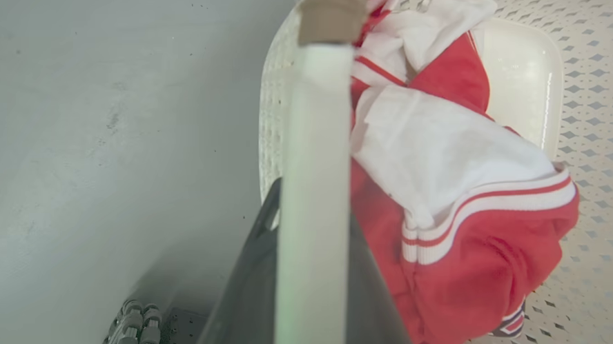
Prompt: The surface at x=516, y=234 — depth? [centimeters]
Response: It's about 18.6 centimeters away.

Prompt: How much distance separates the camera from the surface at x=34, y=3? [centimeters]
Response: I'd estimate 35.1 centimeters.

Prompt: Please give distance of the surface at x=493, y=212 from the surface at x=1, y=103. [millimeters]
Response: About 475 millimeters, straight-line.

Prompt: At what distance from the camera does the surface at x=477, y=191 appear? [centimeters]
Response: Maybe 18.1 centimeters.

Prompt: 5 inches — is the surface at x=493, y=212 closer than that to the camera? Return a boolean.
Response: False

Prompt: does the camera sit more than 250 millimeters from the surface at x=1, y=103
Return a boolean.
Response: True

